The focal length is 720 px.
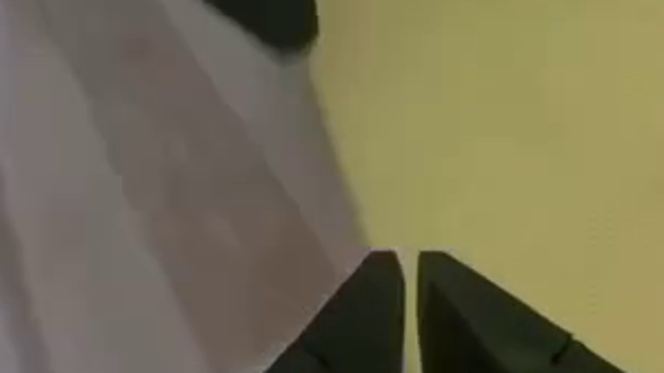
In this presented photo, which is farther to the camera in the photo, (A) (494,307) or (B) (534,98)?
(B) (534,98)

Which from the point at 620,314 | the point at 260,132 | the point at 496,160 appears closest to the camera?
the point at 620,314

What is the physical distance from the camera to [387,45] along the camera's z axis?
24.8cm

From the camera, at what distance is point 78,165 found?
27.0 centimetres

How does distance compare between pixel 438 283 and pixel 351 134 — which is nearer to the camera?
pixel 438 283

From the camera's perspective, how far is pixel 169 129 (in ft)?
0.863

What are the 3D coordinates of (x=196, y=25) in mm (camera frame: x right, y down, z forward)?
(-55, -66, 290)

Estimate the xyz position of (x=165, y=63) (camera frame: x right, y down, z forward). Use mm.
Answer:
(-66, -49, 284)

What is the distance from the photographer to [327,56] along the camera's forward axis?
0.838 feet

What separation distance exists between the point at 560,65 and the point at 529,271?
0.229 ft

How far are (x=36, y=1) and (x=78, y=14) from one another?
35 millimetres

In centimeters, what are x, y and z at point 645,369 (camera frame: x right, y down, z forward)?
(7.3, 4.2, 16.8)

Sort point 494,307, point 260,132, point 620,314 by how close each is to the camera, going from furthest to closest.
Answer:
1. point 260,132
2. point 620,314
3. point 494,307

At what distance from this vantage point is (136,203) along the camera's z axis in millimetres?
250

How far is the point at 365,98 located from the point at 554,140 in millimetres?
64

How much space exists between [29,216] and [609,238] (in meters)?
0.199

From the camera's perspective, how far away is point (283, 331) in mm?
204

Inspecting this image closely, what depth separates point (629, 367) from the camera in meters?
0.169

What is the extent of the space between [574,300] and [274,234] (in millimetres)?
90

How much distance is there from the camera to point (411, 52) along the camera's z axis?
24.3cm

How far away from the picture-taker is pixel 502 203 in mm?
202

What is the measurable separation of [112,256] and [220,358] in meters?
0.060
